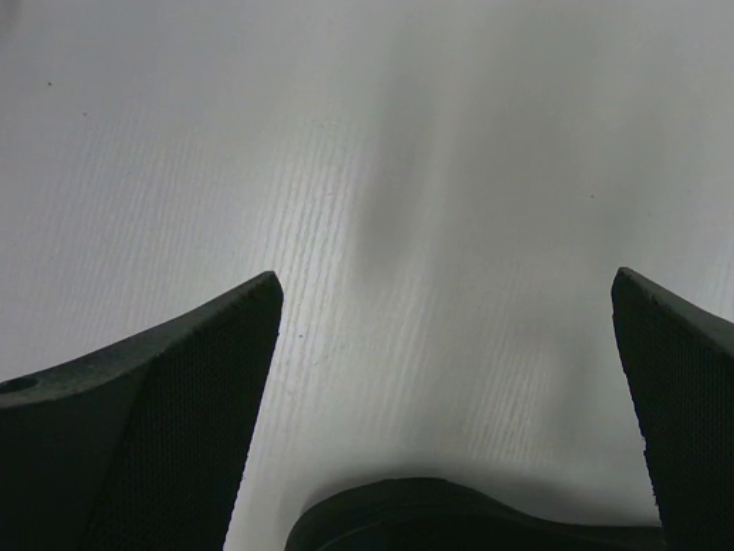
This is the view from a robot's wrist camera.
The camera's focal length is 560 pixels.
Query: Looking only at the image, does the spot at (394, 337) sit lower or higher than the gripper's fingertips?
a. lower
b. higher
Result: a
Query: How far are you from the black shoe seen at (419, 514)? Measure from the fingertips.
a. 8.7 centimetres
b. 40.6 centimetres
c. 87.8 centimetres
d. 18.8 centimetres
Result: d
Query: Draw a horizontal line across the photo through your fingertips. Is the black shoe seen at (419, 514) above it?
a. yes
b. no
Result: b
